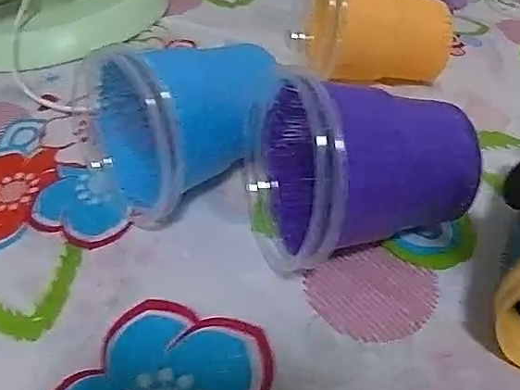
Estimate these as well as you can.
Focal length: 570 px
Scanning this image left to right, as in English, would you reach the purple cup located at (350, 166) before or after the centre? Answer: after
If paint floods the photo upward from the bottom, does the orange cup located at (365, 28) stay clear of it longer than the purple cup located at (350, 166)? Answer: yes
If a scanner bar swept this photo starting at its right side, which would it pass over later, the blue cup located at (170, 116) or the orange cup located at (365, 28)? Answer: the blue cup
Would the purple cup located at (350, 166) get closer to the centre if the camera's view shifted right? Answer: yes
In standard pixel coordinates, does the blue cup located at (170, 116) have a smaller x-coordinate than the orange cup located at (365, 28)? Answer: yes
